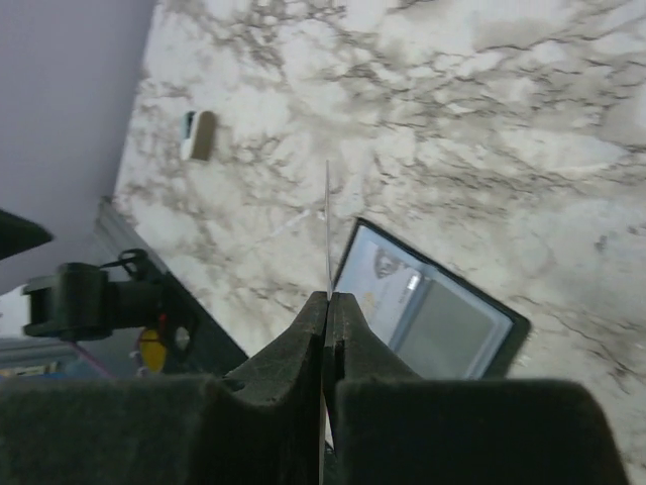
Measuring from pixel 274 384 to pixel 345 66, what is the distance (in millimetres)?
366

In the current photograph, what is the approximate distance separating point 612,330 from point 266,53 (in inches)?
16.30

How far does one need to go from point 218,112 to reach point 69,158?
0.349 metres

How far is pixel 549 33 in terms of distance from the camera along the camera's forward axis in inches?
10.37

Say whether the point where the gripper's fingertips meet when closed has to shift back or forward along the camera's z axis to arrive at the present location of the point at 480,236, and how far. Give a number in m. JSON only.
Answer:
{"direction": "forward", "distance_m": 0.141}

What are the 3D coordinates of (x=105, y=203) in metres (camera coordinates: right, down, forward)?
(-0.378, -0.068, 0.789)

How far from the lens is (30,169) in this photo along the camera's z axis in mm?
713

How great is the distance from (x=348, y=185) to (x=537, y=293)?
0.595 ft

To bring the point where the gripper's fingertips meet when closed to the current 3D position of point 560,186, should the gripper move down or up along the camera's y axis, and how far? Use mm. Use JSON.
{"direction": "up", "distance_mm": 53}

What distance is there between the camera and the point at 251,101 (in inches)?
19.30

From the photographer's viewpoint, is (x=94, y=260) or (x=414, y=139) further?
(x=94, y=260)

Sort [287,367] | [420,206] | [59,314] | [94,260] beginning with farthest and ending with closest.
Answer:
[94,260]
[59,314]
[420,206]
[287,367]

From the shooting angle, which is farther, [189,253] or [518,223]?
[189,253]

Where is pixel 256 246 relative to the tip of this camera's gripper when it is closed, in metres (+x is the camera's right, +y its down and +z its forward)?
(-0.073, -0.016, 0.323)

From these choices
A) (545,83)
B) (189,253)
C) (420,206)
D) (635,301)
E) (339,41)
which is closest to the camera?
(635,301)

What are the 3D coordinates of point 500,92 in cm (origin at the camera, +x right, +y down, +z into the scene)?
(11.9, -10.1, 28.5)

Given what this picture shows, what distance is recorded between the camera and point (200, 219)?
1.830 feet

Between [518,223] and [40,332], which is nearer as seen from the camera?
[518,223]

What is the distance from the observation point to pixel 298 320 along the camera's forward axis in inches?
4.45

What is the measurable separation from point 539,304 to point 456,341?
0.193 feet

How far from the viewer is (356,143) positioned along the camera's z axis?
375mm

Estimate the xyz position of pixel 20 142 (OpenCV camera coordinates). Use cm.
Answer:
(-45.6, -15.0, 69.0)

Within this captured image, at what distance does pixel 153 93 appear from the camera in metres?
0.675

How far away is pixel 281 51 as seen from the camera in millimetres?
457

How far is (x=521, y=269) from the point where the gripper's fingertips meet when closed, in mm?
172

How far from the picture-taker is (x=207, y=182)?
55.1 cm

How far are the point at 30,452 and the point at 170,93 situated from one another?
672 mm
